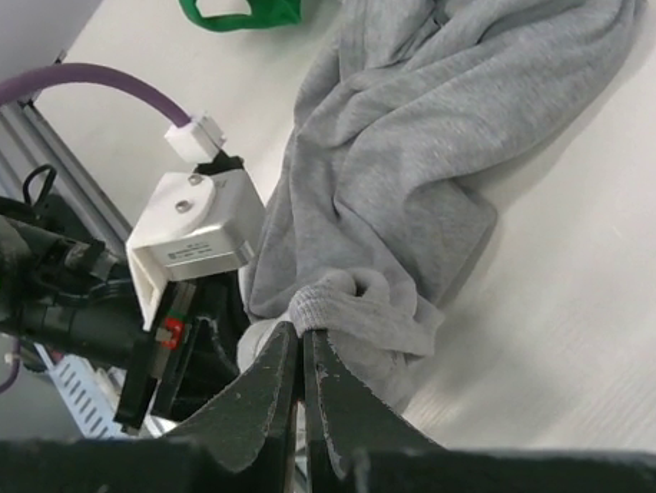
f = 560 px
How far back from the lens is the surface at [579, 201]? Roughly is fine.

0.35 m

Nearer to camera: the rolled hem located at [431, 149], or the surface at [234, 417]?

The surface at [234, 417]

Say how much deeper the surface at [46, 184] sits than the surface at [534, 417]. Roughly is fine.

0.23 m

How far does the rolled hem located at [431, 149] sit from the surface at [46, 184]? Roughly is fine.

0.42 m

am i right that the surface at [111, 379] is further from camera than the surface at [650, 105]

Yes

